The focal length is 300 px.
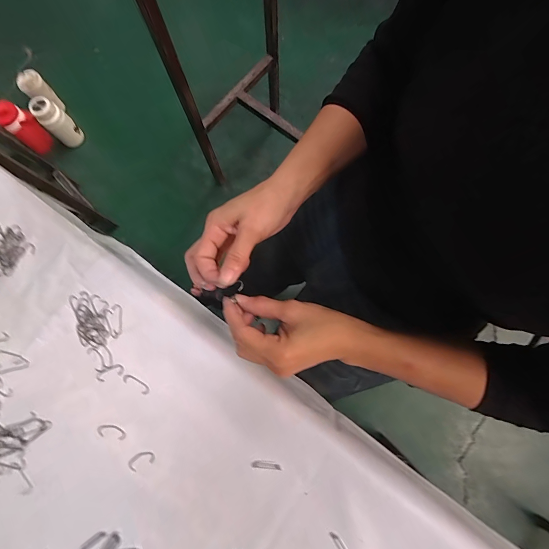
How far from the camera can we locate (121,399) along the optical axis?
36.7 centimetres

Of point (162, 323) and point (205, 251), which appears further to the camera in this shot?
point (162, 323)

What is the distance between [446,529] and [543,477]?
3.844 feet

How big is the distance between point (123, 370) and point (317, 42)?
6.483 ft

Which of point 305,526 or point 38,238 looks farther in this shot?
point 38,238

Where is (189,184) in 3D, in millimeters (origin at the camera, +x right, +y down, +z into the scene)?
(-355, -378, 1247)

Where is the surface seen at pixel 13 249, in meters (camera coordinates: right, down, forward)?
(-0.354, -0.033, 0.404)

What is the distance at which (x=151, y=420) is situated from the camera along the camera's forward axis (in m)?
0.363

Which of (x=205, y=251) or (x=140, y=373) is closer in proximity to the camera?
(x=205, y=251)

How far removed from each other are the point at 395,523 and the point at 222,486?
0.204 m

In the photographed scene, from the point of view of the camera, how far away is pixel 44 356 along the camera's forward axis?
377mm

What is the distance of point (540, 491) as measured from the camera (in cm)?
107.0

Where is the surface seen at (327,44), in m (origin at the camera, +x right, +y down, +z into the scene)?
(0.304, -1.317, 1.699)

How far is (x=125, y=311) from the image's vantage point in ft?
1.270

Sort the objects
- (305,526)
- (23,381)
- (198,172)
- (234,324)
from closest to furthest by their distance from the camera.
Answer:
(234,324) → (305,526) → (23,381) → (198,172)

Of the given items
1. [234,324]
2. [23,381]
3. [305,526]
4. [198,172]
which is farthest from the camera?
[198,172]

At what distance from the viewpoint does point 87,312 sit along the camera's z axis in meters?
0.386

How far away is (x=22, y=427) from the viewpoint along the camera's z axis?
0.360 meters

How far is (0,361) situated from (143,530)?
0.888 feet

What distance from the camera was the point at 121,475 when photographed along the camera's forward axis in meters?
0.348

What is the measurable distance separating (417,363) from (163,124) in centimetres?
163.6

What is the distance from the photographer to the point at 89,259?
40.1 cm

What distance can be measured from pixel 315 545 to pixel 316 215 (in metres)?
0.396
